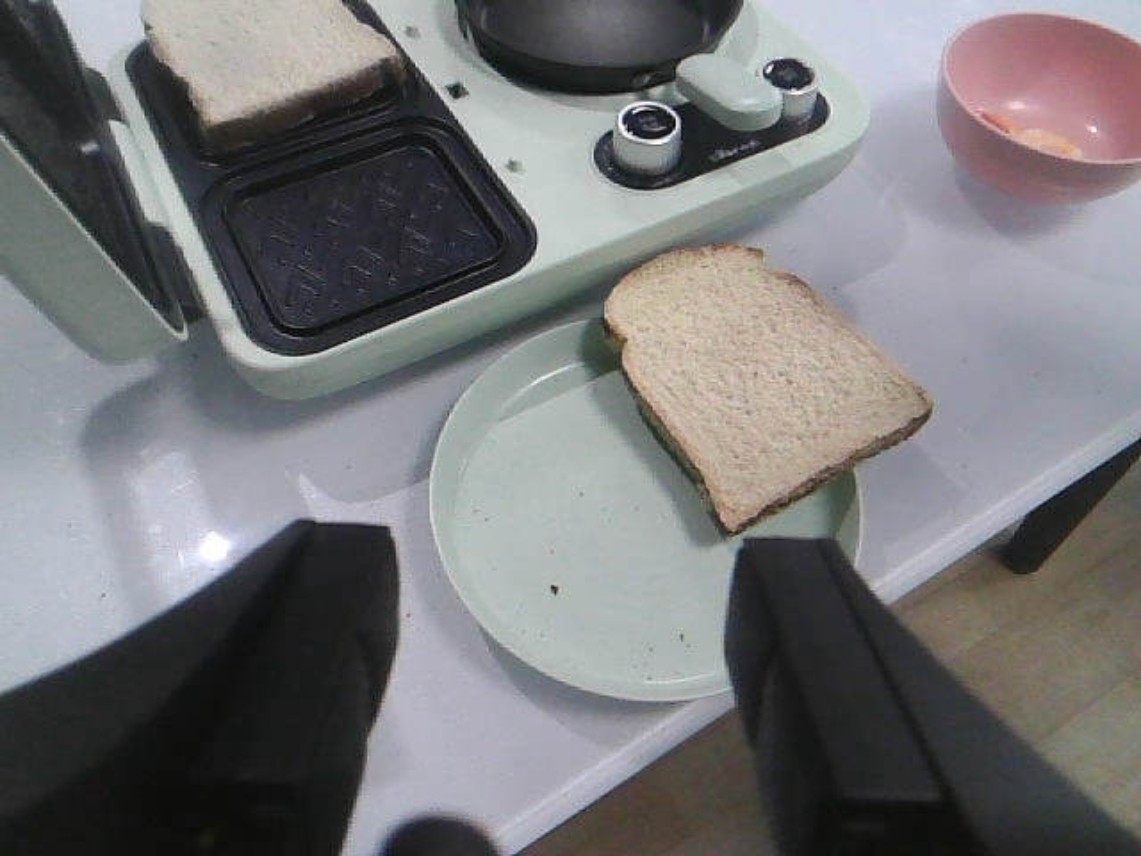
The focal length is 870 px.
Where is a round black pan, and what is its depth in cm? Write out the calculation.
Position in the image: (567, 45)
Edges: (478, 46), (714, 46)
Span in pixels = 714 − 478 = 236 px
Physical span ≈ 12.6 cm
Distance = focal length × physical span / span in pixels = 870 × 12.6 / 236 = 46.4 cm
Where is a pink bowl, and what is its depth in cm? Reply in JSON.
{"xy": [1056, 72], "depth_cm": 53.2}
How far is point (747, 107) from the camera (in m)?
0.401
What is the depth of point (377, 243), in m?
0.409
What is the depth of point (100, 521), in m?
0.386
